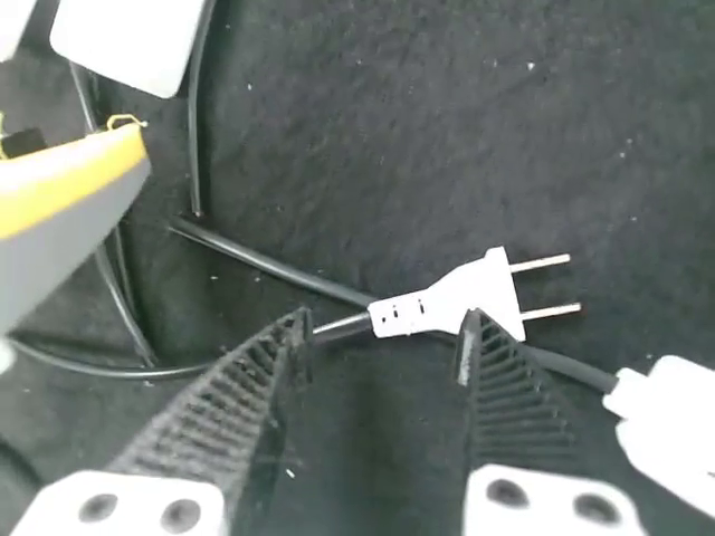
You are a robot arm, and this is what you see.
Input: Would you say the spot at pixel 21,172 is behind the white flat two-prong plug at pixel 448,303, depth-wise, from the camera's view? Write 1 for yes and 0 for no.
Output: 0
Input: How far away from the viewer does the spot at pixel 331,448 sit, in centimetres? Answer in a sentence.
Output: In this image, the depth of the spot at pixel 331,448 is roughly 15.4cm.
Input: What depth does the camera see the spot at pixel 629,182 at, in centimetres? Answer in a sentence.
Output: The depth of the spot at pixel 629,182 is 13.1cm.
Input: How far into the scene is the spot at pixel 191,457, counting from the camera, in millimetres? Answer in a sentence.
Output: The spot at pixel 191,457 has a depth from the camera of 86mm.
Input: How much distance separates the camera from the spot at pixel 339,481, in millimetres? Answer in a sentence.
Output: From the viewpoint of this photo, the spot at pixel 339,481 is 155mm away.
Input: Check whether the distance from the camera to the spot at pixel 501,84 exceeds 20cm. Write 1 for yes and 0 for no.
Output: 0
